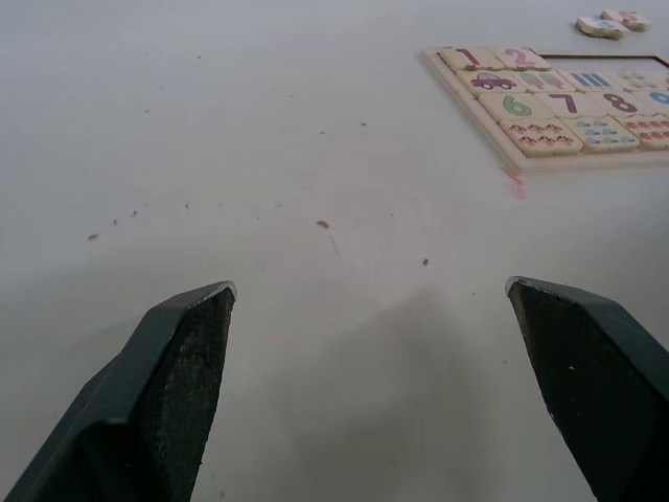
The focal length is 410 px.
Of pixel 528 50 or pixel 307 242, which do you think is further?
pixel 528 50

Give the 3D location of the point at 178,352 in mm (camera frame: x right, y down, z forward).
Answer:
(-26, 17, 68)

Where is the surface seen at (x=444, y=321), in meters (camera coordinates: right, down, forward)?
(0.034, 0.022, 0.129)

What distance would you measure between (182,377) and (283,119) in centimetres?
14.9

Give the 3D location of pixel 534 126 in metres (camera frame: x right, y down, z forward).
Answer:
(0.103, -0.065, 0.211)

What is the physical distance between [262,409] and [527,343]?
6.6 cm

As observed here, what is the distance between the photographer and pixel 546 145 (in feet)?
0.656

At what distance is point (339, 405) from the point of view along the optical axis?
0.108 m

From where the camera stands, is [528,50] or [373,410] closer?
[373,410]

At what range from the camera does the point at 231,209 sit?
5.93 inches

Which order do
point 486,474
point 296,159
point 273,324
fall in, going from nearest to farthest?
point 486,474
point 273,324
point 296,159

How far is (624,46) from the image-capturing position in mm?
320

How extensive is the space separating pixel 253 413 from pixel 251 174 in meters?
0.095

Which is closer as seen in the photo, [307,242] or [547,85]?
[307,242]

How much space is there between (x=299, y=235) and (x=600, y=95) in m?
0.217

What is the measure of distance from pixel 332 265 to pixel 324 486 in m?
0.067

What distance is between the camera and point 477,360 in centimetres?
12.1

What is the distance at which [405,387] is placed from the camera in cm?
11.3

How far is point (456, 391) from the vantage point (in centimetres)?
11.4

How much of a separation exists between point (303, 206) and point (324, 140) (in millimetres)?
45

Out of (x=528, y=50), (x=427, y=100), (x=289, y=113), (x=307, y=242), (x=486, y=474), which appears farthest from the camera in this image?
(x=528, y=50)

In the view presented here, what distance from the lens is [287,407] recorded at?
10.6 centimetres

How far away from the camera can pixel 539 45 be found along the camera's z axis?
29.9 cm
